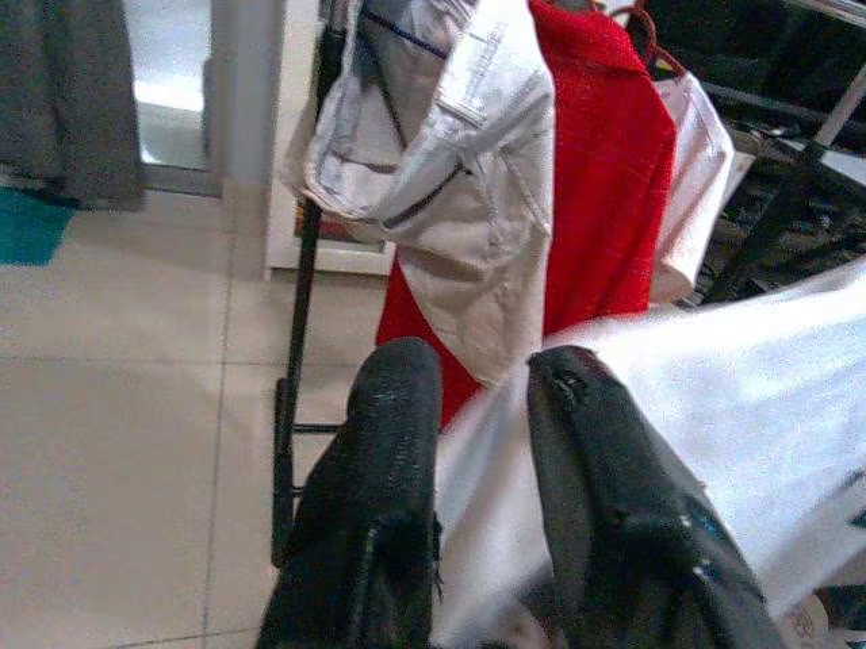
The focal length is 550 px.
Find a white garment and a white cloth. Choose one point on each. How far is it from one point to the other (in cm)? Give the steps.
White garment: at (705, 148), depth ≈ 61.6 cm
White cloth: at (452, 183), depth ≈ 62.2 cm
Offset across the image ≈ 28.7 cm
Depth offset = 62.2 - 61.6 = 0.6 cm
Total distance = √(offset across the image² + depth offset²) = √(28.7² + 0.6²) = 28.7 cm
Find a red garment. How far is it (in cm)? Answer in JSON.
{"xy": [614, 125], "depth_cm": 61.3}
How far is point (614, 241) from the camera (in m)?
0.643
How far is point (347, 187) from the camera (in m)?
0.626
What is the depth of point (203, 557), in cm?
85.7
